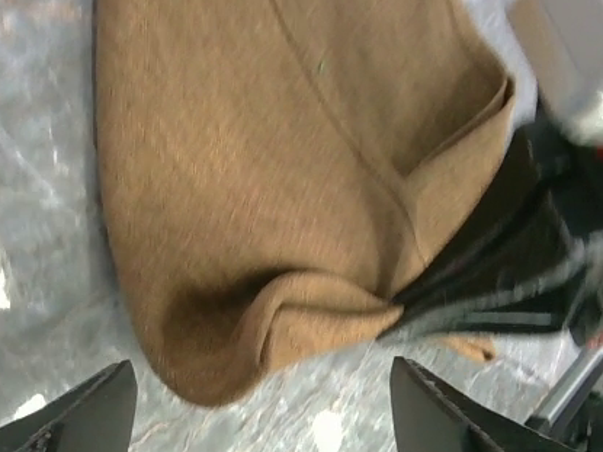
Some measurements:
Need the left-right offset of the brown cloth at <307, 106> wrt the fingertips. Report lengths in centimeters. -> Should be 1.8 cm to the right.
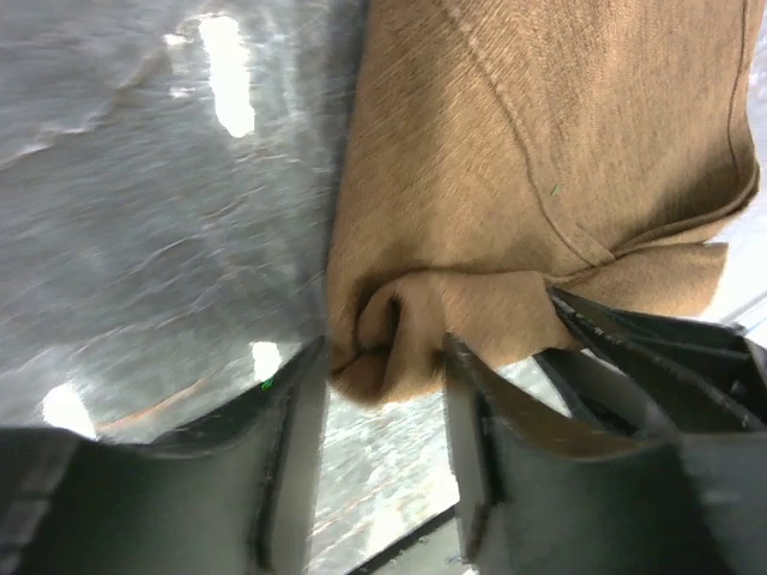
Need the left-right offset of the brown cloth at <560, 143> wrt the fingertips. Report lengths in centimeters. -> Should be 6.6 cm to the right.
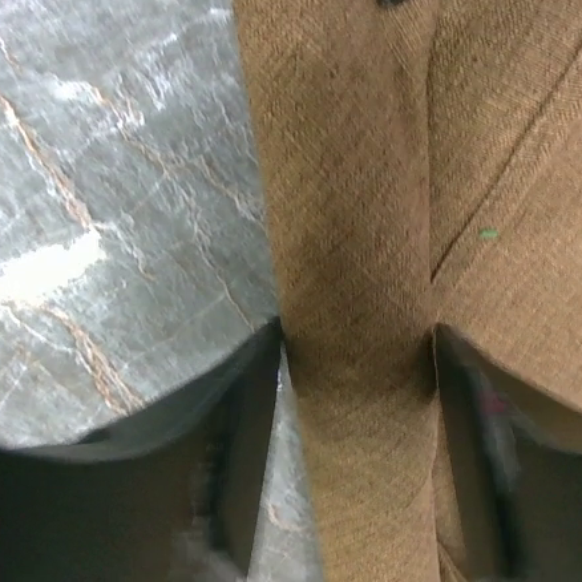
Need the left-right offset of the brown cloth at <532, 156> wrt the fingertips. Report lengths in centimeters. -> Should be 5.5 cm to the right.
